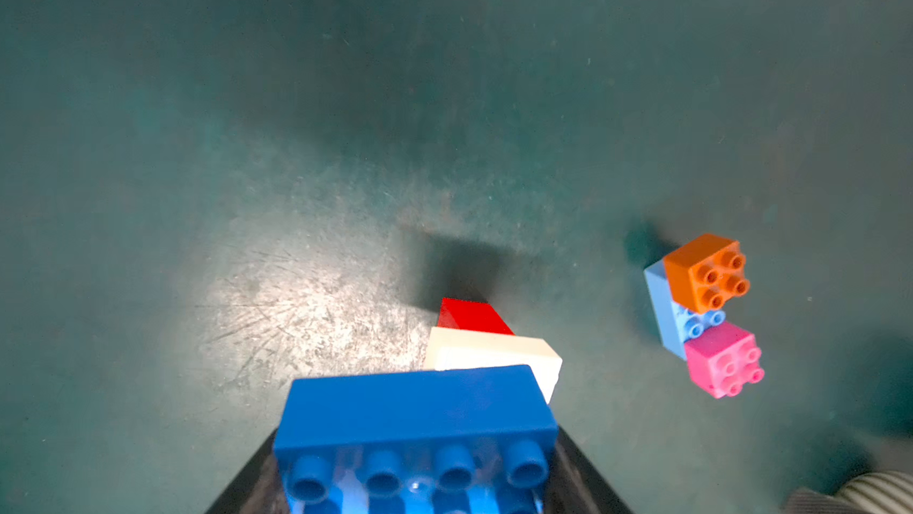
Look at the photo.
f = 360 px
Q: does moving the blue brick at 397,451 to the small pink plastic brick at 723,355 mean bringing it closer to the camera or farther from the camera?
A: Farther
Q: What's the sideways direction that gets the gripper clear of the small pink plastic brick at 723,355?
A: Left
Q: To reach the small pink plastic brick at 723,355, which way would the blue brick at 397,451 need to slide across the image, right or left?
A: Right
